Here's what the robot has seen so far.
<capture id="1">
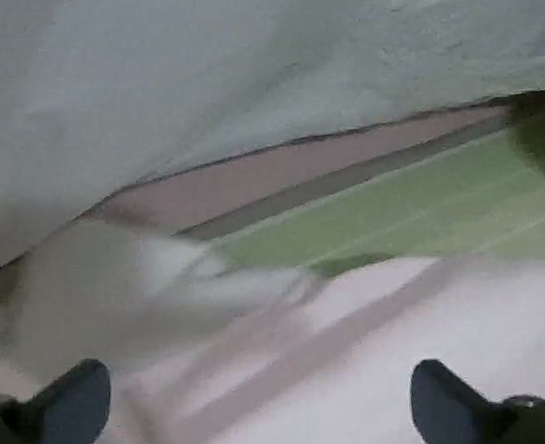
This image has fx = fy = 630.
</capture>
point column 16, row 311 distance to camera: 304 mm
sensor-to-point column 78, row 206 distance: 289 mm
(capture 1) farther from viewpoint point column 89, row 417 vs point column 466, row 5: point column 466, row 5
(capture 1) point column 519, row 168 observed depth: 473 mm
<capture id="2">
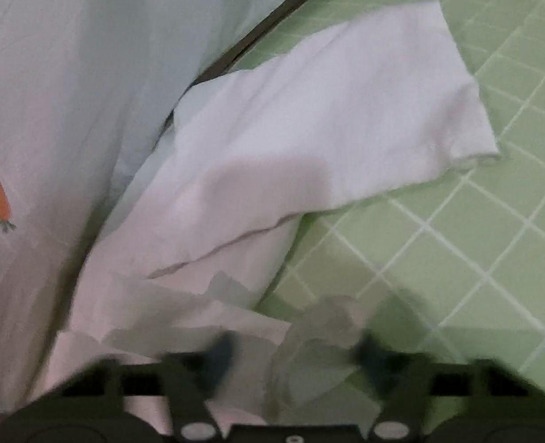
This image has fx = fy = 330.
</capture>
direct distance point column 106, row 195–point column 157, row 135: 102 mm
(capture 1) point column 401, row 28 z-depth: 293 mm
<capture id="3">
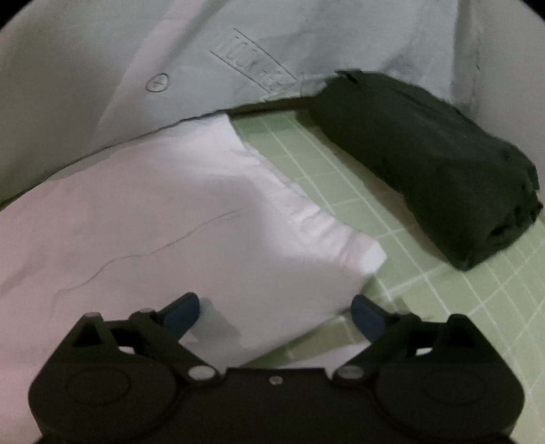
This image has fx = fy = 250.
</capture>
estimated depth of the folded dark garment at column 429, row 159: 164 mm
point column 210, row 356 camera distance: 120 mm
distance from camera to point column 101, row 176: 221 mm
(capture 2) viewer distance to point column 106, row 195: 389 mm
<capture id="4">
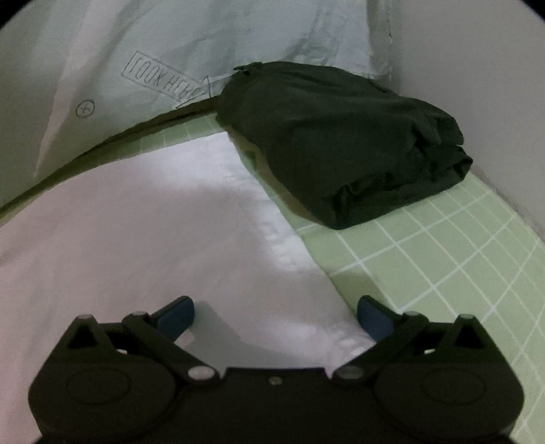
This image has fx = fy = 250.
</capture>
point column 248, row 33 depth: 255 mm
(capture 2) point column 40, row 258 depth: 378 mm
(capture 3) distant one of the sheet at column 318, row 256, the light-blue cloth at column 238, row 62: the light-blue cloth
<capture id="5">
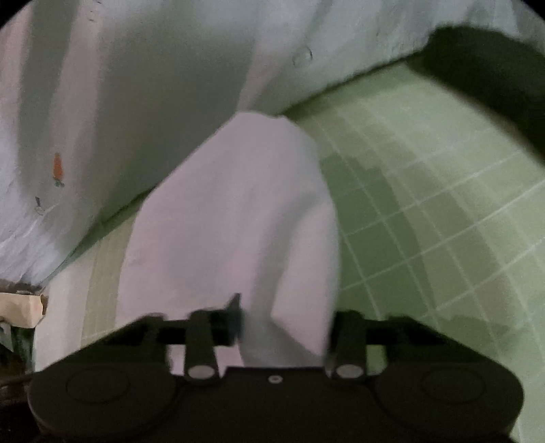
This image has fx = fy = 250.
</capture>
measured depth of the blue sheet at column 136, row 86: 241 mm
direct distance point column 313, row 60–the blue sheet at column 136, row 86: 221 mm
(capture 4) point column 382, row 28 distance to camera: 277 mm
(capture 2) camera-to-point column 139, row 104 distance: 354 mm
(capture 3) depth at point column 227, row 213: 191 mm
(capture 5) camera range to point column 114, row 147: 306 mm
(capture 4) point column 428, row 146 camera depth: 207 mm
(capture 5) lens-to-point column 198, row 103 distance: 284 mm
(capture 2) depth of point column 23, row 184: 323 mm
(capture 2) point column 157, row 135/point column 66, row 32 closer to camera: point column 66, row 32
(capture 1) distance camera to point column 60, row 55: 234 mm
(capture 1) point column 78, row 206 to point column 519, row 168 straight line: 346 mm
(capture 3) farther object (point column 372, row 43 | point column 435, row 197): point column 372, row 43
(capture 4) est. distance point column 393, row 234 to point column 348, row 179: 70 mm
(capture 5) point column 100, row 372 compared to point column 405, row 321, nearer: point column 100, row 372
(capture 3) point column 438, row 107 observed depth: 228 mm
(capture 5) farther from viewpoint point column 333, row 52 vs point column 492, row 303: point column 333, row 52
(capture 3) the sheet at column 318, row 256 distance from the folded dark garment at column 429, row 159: 114 mm
